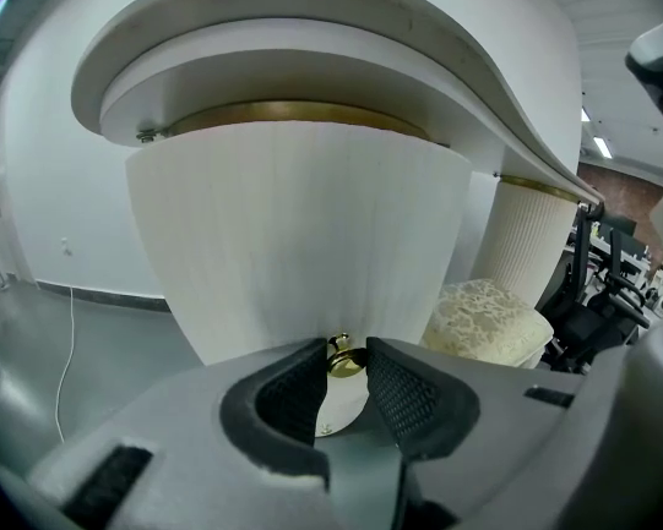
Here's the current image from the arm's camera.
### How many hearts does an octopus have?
An octopus has three hearts.

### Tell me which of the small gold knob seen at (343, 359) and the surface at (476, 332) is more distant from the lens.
surface at (476, 332)

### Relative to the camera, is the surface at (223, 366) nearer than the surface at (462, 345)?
Yes

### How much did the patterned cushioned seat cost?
The photo can't show what it cost.

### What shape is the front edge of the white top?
Curved and rounded.

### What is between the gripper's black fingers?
A shiny gold knob.

